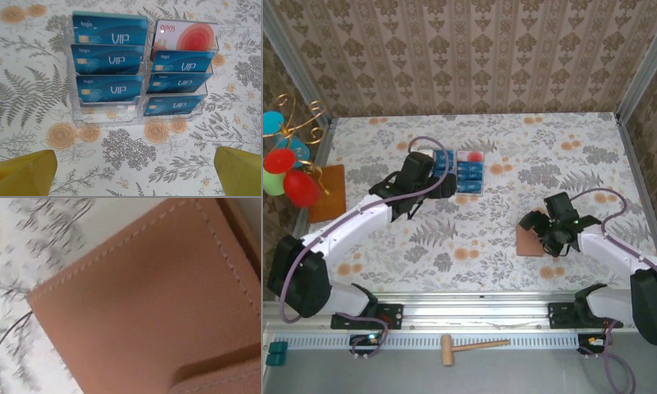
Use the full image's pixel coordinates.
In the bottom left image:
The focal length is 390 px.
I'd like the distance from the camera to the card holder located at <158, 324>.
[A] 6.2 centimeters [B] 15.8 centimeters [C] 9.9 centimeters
[C] 9.9 centimeters
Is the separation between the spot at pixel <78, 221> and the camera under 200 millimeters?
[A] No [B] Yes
[B] Yes
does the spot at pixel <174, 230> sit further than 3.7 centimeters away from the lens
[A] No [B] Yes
[B] Yes
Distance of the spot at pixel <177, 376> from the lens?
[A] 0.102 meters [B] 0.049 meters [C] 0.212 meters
[A] 0.102 meters
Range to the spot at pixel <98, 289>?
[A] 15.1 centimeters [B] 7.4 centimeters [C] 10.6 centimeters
[C] 10.6 centimeters
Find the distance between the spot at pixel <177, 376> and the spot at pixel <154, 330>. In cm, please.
1.3 centimeters
